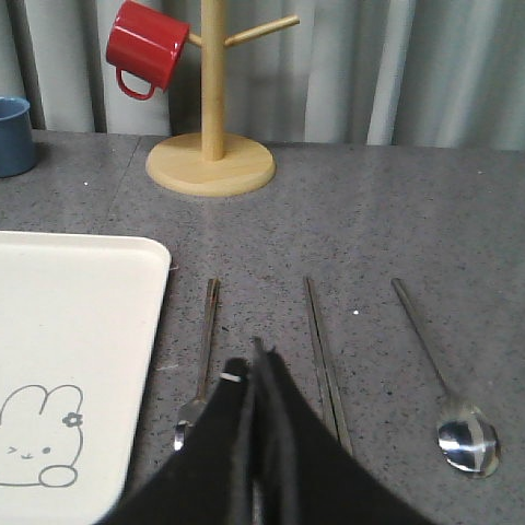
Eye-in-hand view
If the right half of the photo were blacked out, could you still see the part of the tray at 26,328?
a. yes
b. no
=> a. yes
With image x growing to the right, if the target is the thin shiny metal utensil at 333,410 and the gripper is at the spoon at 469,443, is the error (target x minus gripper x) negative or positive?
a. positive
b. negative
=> b. negative
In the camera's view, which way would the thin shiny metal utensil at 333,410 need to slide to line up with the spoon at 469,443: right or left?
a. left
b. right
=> b. right
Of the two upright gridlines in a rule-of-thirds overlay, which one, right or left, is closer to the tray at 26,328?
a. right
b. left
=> b. left
